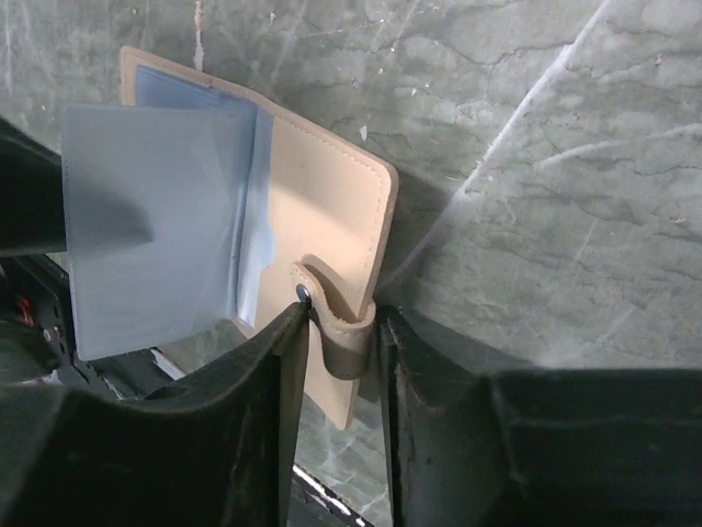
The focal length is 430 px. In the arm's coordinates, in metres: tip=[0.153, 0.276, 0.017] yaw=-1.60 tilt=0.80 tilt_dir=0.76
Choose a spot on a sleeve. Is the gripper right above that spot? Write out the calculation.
Sleeve: pixel (155, 231)
Where the gripper would land: (350, 309)
Error right in the image: about -0.059 m
Error up in the image: about 0.025 m
Image right, in the arm's axes = (cos(yaw), sin(yaw)) = (cos(-1.60), sin(-1.60)) = (-0.029, -1.000)
Image up, in the arm's axes = (-sin(yaw), cos(yaw)) = (1.000, -0.029)
Move = error right * image right + error up * image up = -0.059 * (-0.029, -1.000) + 0.025 * (1.000, -0.029) = (0.027, 0.058) m
Target = tip + move = (0.153, 0.276) + (0.027, 0.058) = (0.180, 0.334) m
Distance to move = sqrt(0.027^2 + 0.058^2) = 0.064 m
Lined up (within 0.02 m)? 0.064 >= 0.02, so no
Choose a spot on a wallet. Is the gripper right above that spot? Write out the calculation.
Wallet: pixel (330, 210)
Where the gripper would land: (350, 309)
Error right in the image: about -0.003 m
Error up in the image: about 0.035 m
Image right, in the arm's axes = (cos(yaw), sin(yaw)) = (cos(-1.60), sin(-1.60)) = (-0.029, -1.000)
Image up, in the arm's axes = (-sin(yaw), cos(yaw)) = (1.000, -0.029)
Move = error right * image right + error up * image up = -0.003 * (-0.029, -1.000) + 0.035 * (1.000, -0.029) = (0.035, 0.002) m
Target = tip + move = (0.153, 0.276) + (0.035, 0.002) = (0.188, 0.278) m
Distance to move = sqrt(0.035^2 + 0.002^2) = 0.035 m
Lined up (within 0.02 m)? 0.035 >= 0.02, so no
